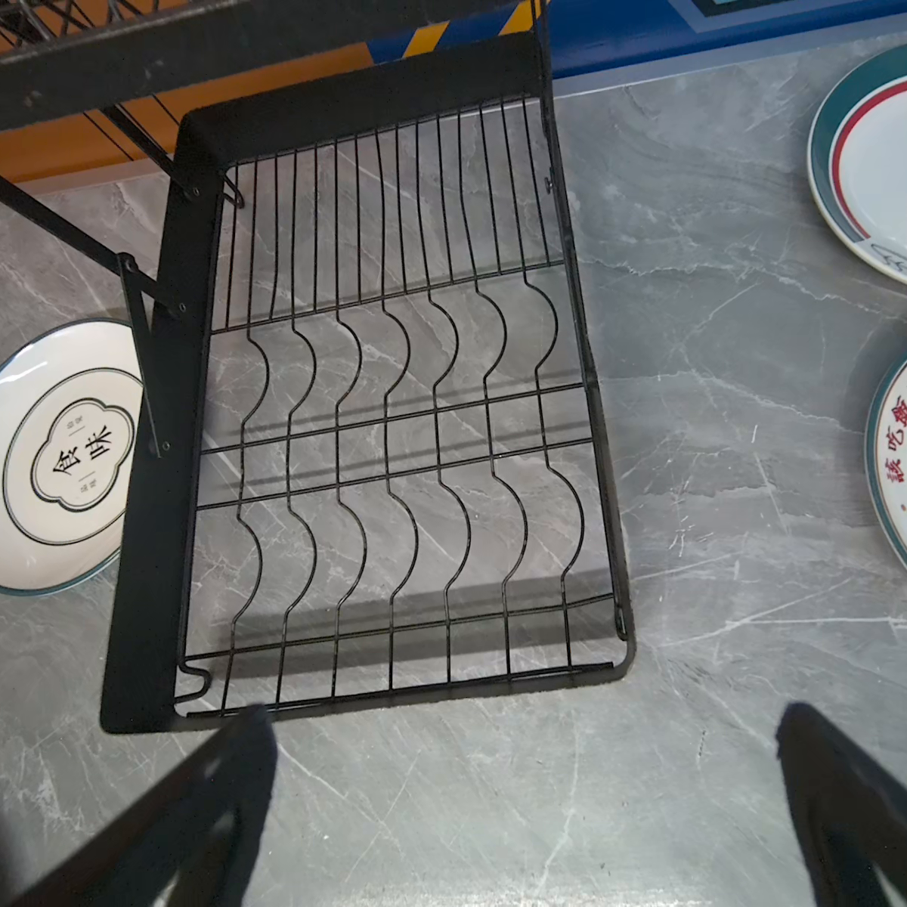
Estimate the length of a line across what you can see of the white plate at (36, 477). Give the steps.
Real size: about 19.6 cm
Edges: (17, 593), (64, 326)
Apparent size = sqrt((64 - 17)^2 + (593 - 326)^2) = 271 px
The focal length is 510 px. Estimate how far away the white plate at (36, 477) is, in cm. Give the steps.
Depth = focal length * real size / apparent size = 510 * 19.6 / 271 = 36.9 cm
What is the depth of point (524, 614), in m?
0.318
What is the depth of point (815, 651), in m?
0.300
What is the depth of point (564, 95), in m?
0.436
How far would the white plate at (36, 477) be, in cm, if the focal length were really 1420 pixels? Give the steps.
Depth = focal length * real size / apparent size = 1420 * 19.6 / 271 = 102.7 cm
